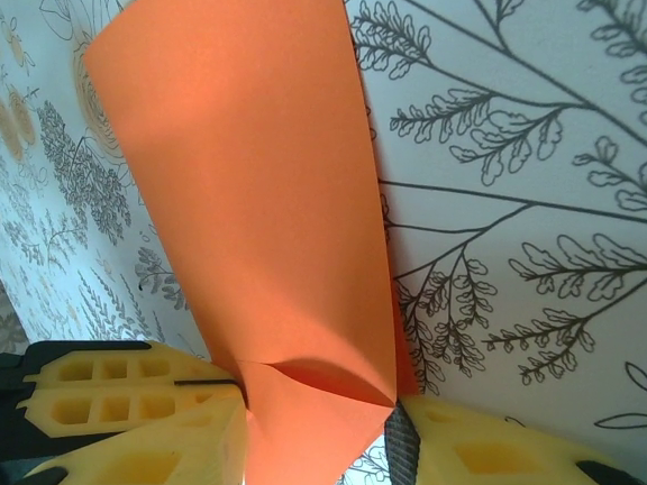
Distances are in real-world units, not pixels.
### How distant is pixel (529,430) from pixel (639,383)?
roughly 1.9 centimetres

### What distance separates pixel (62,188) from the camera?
roughly 21.7 centimetres

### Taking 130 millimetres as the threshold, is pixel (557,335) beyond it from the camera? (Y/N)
N

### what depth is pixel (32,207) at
roughly 27.5 centimetres

